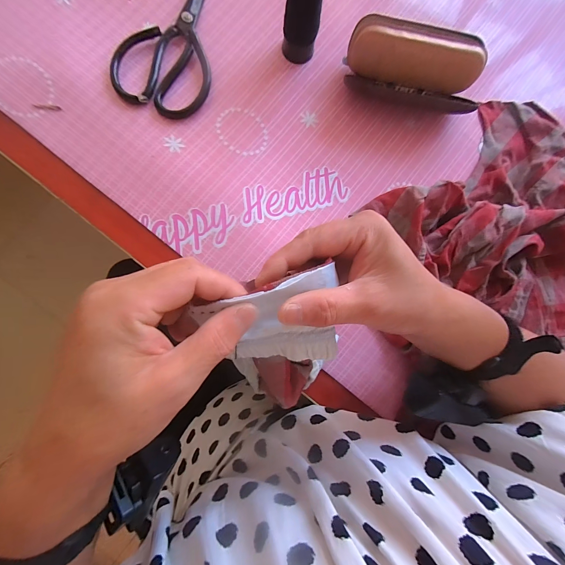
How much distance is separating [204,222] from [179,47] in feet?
0.692

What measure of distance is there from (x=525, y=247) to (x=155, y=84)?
44.2cm

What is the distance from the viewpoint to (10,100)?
324 millimetres

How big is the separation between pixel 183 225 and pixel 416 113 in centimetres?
31.5

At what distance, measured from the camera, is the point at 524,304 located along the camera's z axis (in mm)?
313

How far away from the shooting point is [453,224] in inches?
11.97

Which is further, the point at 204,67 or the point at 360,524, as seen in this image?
the point at 204,67

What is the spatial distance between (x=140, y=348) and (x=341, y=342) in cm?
23.9

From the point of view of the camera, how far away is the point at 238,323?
0.518 ft

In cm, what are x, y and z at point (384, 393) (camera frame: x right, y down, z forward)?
(11.7, 12.7, 32.8)

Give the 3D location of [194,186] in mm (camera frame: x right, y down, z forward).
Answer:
(-100, -110, 327)

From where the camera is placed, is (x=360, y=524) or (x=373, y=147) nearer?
(x=360, y=524)

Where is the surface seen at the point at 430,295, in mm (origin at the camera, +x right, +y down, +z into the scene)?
(92, 8, 178)

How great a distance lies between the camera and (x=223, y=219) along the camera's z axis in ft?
1.066

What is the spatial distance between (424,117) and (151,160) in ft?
1.105

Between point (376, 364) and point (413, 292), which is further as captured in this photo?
point (376, 364)

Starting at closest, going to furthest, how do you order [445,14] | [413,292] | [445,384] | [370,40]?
[413,292]
[445,384]
[370,40]
[445,14]

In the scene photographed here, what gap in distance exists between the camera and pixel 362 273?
0.566 feet

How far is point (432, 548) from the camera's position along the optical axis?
161 mm

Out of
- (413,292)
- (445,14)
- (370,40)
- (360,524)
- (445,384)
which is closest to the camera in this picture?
(413,292)

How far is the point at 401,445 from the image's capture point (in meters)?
0.250

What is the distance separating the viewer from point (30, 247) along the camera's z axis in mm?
1077

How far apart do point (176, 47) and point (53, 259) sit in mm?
1123
